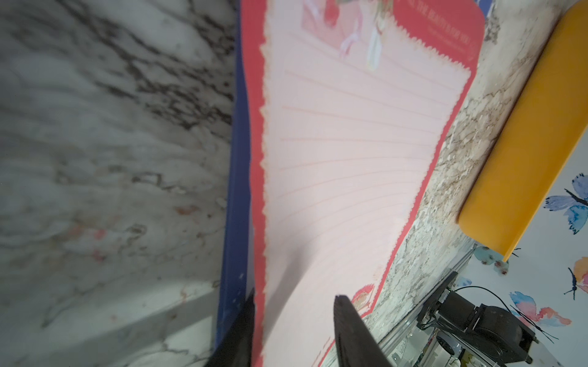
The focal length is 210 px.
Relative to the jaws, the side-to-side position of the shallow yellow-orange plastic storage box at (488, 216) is 10.7 inches to the right.
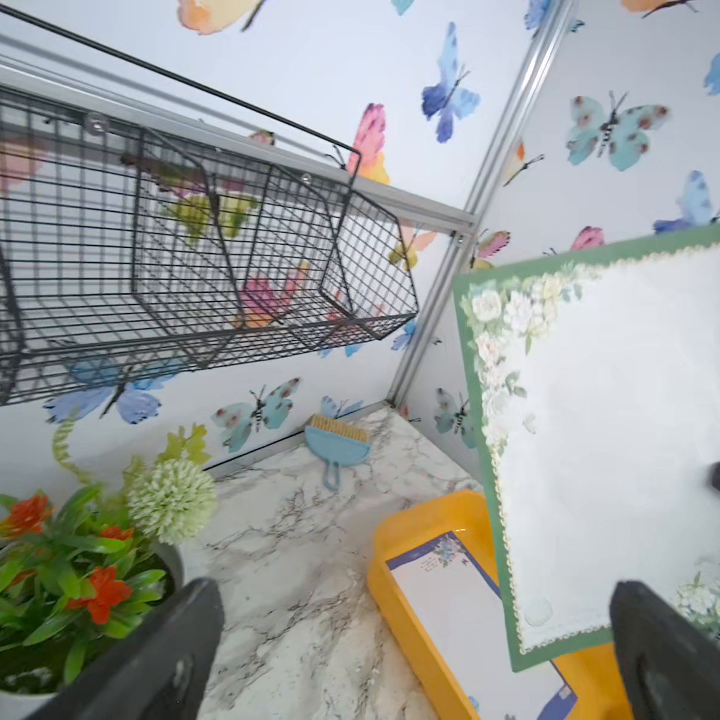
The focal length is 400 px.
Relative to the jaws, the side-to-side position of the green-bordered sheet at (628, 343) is 4.3 inches to the right.
